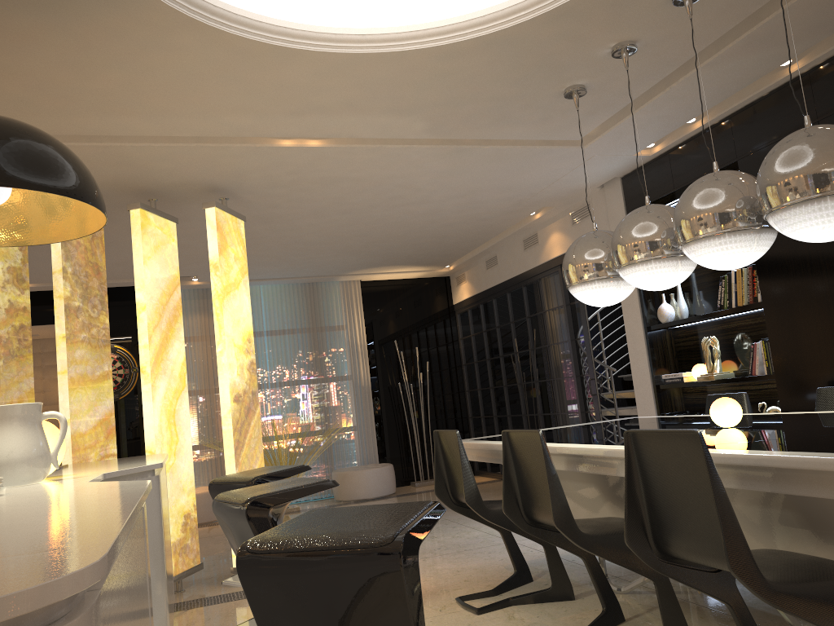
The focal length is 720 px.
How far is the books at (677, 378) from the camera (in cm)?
548.3
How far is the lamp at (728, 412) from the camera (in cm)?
299.5
